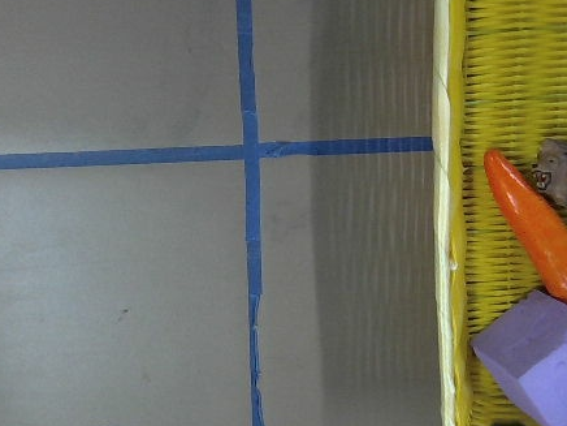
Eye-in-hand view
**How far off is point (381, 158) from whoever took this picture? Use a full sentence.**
The range from the camera to point (381, 158) is 41.3 cm.

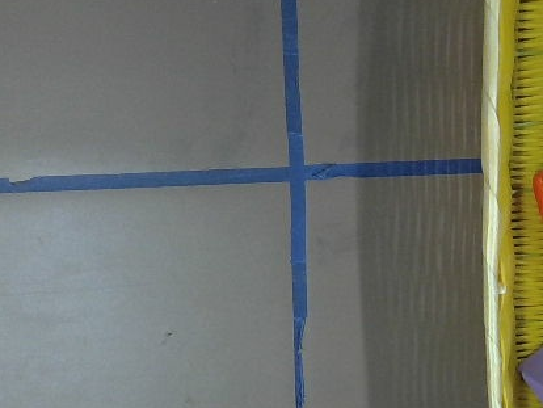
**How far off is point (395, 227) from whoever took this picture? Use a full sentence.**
The range from the camera to point (395, 227) is 41.0 cm.

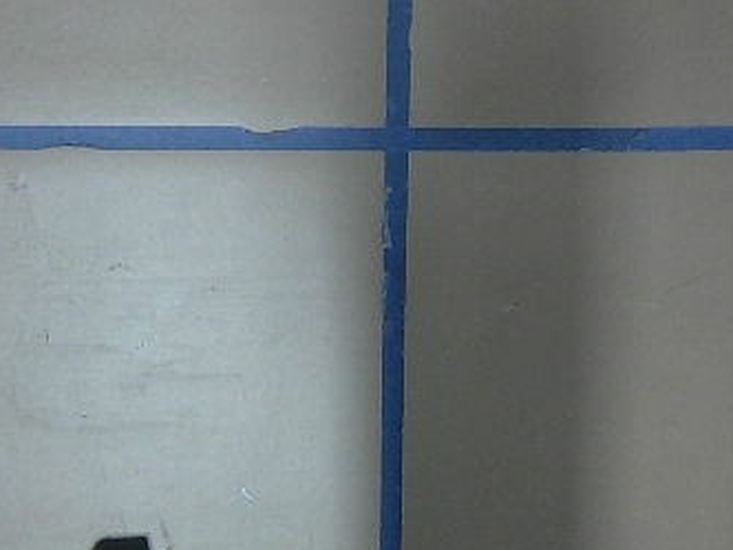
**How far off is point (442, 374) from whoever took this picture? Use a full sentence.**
The range from the camera to point (442, 374) is 45.5 cm.

